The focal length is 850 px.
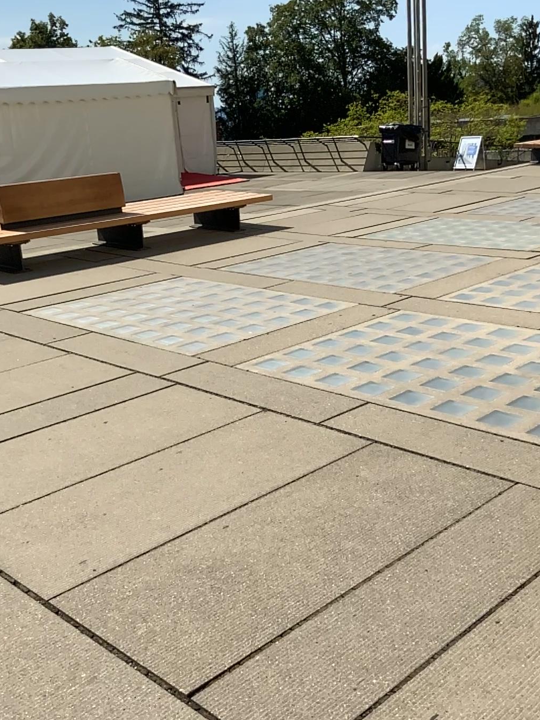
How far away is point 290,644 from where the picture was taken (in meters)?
2.45

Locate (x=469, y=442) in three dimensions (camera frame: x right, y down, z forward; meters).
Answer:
(0.93, 0.38, 3.89)

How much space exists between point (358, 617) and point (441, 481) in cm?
106

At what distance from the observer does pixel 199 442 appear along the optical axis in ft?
13.4

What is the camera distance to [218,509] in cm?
336

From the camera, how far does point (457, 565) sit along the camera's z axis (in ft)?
9.26

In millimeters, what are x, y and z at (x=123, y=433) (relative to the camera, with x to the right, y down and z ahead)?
(-731, 371, 4248)

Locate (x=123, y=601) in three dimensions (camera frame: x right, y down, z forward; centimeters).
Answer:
(-48, 79, 275)

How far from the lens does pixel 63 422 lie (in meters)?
4.54

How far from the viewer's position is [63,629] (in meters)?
2.63

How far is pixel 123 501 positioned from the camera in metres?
3.49

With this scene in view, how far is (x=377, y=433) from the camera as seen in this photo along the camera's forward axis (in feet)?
13.5

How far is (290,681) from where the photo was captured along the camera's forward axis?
2.30 metres
